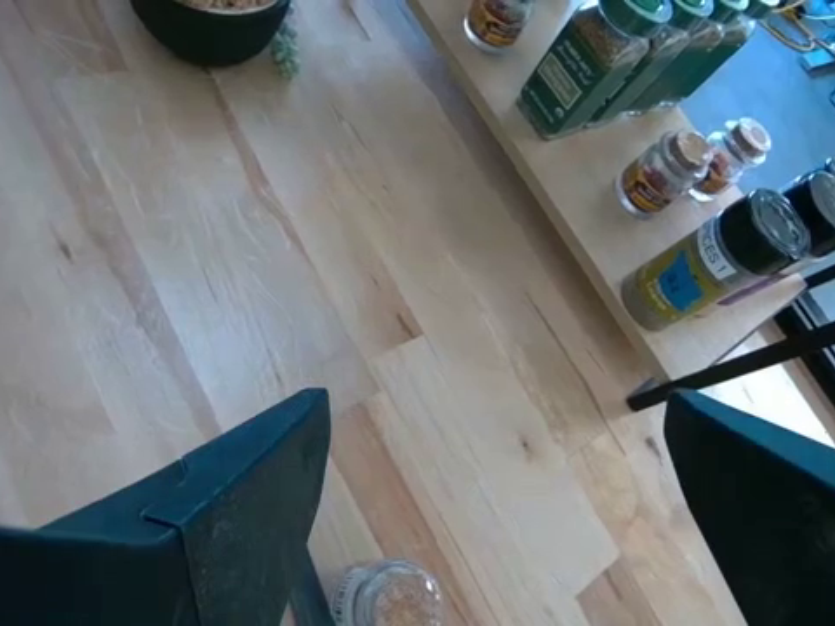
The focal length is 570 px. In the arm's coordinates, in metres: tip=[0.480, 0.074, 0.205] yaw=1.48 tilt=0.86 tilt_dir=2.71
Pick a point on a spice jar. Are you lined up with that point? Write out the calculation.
Spice jar: pixel (667, 171)
Going straight down, the gripper lands at: (318, 511)
Offset right in the image ≈ 0.198 m
Offset up in the image ≈ 0.217 m
Image right, in the arm's axes = (cos(yaw), sin(yaw)) = (cos(1.48), sin(1.48)) = (0.091, 0.996)
Image up, in the arm's axes = (-sin(yaw), cos(yaw)) = (-0.996, 0.091)
Move = offset right × image right + offset up × image up = 0.198 × (0.091, 0.996) + 0.217 × (-0.996, 0.091) = (-0.198, 0.217) m
Goal = tip + move = (0.480, 0.074) + (-0.198, 0.217) = (0.282, 0.291) m
Distance to move = √((-0.198)² + 0.217²) = 0.294 m
Lined up (within 0.02 m)? 0.294 ≥ 0.02, so no
